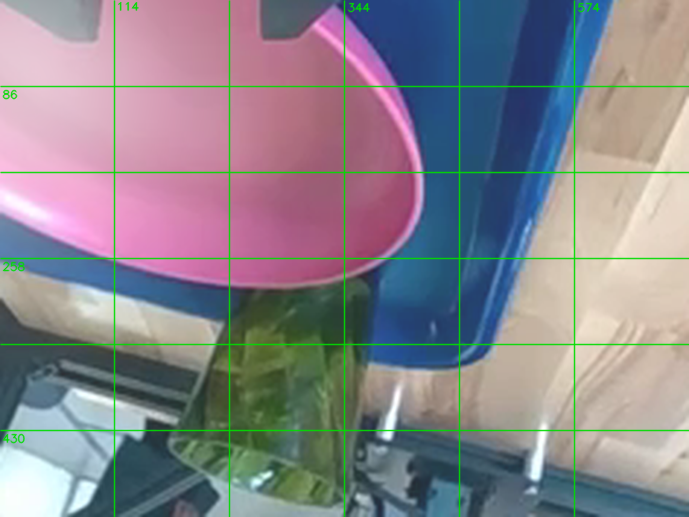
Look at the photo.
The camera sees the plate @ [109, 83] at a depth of 40 centimetres.
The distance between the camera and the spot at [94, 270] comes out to 57 centimetres.
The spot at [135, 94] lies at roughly 40 centimetres from the camera.
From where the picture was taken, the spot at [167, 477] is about 75 centimetres away.
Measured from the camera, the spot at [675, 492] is 71 centimetres away.
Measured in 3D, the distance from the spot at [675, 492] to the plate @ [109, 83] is 51 centimetres.
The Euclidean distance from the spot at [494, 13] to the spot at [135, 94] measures 17 centimetres.
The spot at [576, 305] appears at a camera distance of 49 centimetres.
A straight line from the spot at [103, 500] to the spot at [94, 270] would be 25 centimetres long.
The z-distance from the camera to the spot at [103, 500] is 75 centimetres.
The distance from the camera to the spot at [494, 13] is 31 centimetres.
